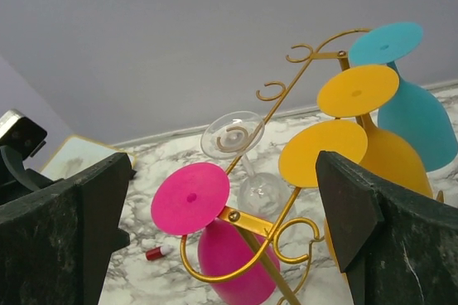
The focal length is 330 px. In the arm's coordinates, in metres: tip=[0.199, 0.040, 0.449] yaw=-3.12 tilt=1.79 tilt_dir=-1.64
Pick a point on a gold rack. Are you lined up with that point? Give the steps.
Gold rack: at (248, 224)
Going straight down, the gripper lands: below the picture
Error right in the picture ≈ -0.026 m
Error up in the picture ≈ 0.044 m
Picture right, in the arm's axes = (cos(yaw), sin(yaw)) = (cos(-3.12), sin(-3.12)) = (-1.000, -0.022)
Picture up, in the arm's axes = (-sin(yaw), cos(yaw)) = (0.022, -1.000)
Move = error right * picture right + error up * picture up = -0.026 * (-1.000, -0.022) + 0.044 * (0.022, -1.000) = (0.027, -0.043) m
Target = tip + move = (0.199, 0.040) + (0.027, -0.043) = (0.226, -0.003) m
Distance to move = sqrt(0.027^2 + (-0.043)^2) = 0.051 m
Lined up (within 0.02 m)? 0.051 >= 0.02, so no
